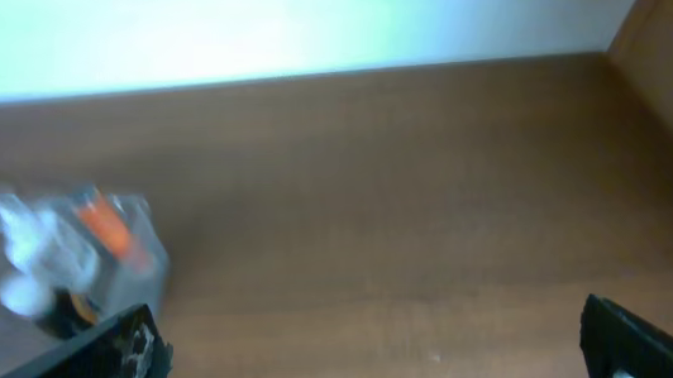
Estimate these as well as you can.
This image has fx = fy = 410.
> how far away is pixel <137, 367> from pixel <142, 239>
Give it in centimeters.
Straight line: 37.2 cm.
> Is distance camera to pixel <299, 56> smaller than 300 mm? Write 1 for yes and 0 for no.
0
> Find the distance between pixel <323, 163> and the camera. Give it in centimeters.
About 57.5 cm.
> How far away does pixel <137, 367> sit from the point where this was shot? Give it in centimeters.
Estimated at 8.9 cm.
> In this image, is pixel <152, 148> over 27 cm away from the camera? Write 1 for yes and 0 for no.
1
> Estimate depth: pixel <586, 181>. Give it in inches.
Roughly 21.3 in.
